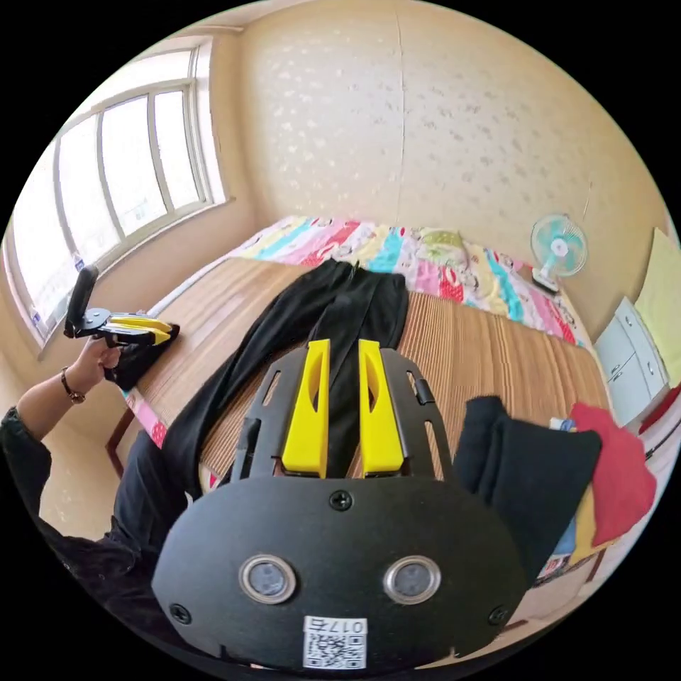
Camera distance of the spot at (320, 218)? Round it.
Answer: About 140 cm.
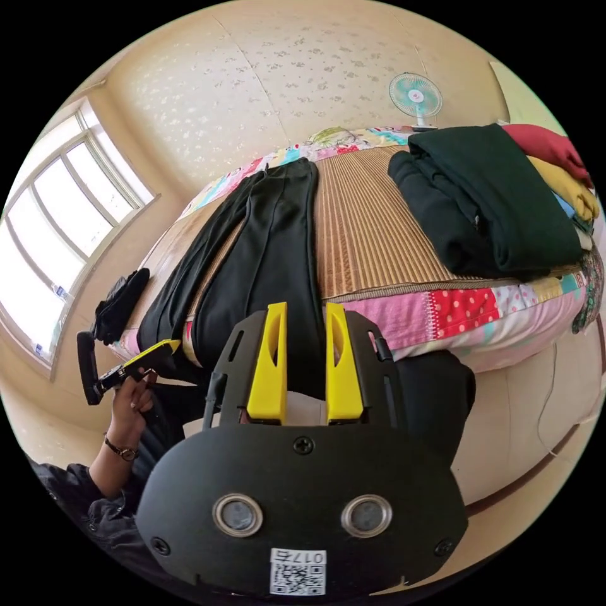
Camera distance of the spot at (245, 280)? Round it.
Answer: About 30 cm.
